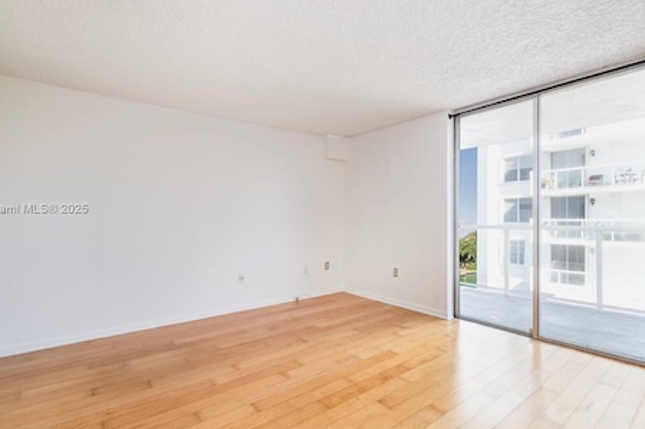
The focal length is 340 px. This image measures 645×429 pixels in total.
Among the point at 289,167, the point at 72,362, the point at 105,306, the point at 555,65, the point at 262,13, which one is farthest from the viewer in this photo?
the point at 289,167

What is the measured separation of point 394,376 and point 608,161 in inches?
115

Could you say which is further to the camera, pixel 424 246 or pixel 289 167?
pixel 289 167

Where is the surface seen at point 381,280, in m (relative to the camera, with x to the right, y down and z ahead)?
(0.84, 0.90, 4.60)

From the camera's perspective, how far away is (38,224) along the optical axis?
10.9 ft

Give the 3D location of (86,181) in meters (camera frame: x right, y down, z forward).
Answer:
(-2.16, -0.31, 3.51)

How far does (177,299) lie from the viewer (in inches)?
155

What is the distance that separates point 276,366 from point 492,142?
3.98 meters

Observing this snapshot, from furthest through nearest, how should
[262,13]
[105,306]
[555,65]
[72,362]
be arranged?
[105,306] → [72,362] → [555,65] → [262,13]

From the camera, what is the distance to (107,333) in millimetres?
3562

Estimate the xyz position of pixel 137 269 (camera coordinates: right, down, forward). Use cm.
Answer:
(-182, 55, 374)

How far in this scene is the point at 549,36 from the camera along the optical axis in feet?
6.83

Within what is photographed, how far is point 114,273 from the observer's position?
3.62 metres

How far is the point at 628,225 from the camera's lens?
296cm

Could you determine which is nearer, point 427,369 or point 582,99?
point 427,369

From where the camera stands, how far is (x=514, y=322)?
3431 mm

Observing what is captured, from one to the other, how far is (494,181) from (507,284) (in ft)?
4.84

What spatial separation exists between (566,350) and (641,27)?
247cm

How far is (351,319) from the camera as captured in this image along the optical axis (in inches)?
150

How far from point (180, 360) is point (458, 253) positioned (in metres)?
2.95

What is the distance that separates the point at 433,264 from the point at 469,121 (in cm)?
176

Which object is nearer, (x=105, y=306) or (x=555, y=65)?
(x=555, y=65)

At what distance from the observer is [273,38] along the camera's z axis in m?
2.34
